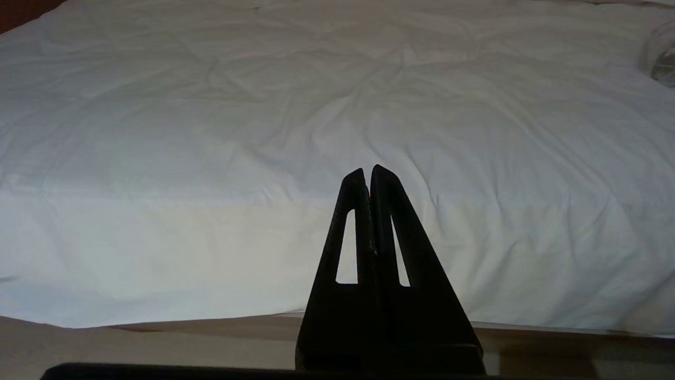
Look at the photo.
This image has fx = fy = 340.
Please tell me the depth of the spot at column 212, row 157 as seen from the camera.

41.1 centimeters

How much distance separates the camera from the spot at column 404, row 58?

56.7 centimeters

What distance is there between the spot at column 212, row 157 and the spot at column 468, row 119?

31.7 centimeters

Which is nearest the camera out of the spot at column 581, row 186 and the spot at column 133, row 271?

the spot at column 581, row 186

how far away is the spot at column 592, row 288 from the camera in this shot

42.4 centimeters

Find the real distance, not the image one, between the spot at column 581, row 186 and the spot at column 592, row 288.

14.5 centimeters

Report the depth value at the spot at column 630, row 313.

44.7 centimeters

